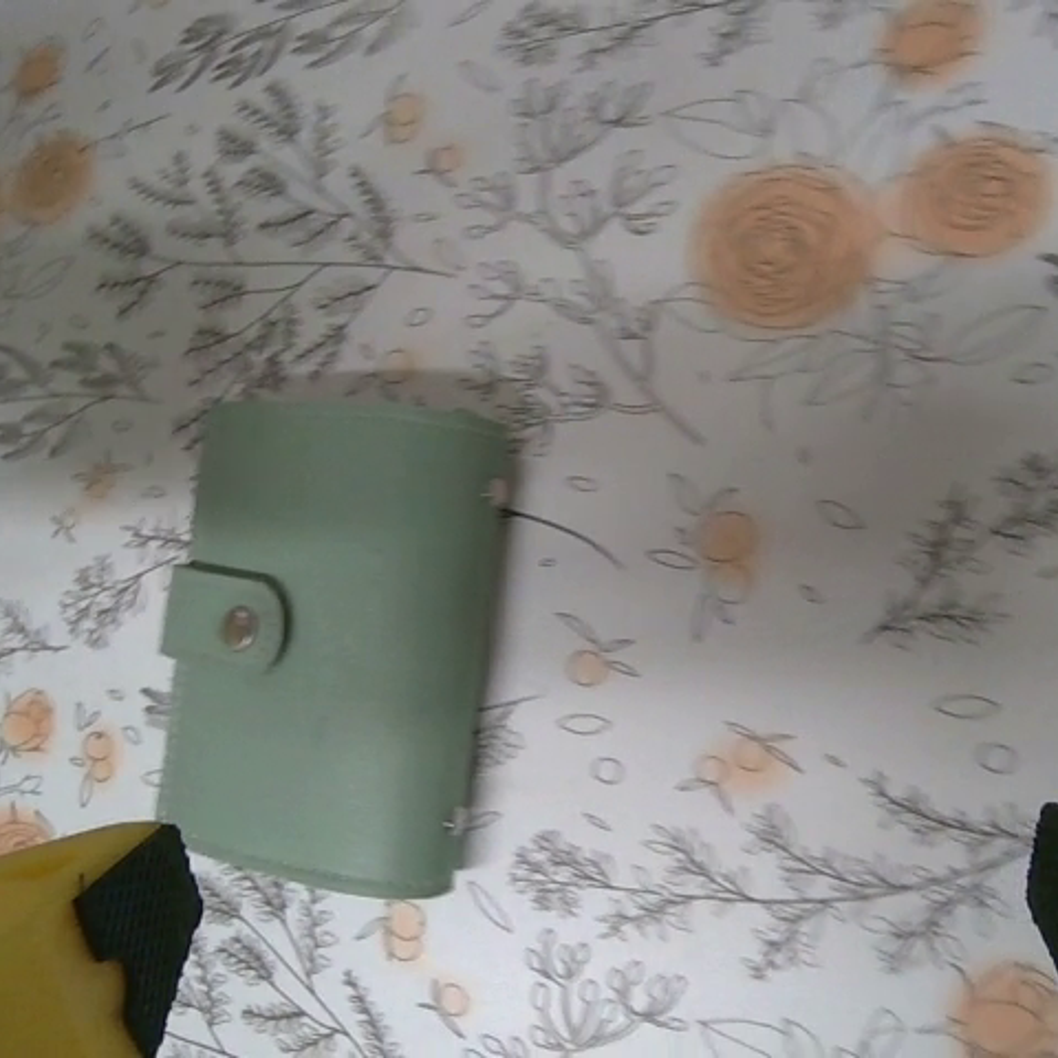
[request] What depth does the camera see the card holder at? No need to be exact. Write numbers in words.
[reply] seven inches
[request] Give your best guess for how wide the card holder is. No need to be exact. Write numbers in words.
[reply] three inches
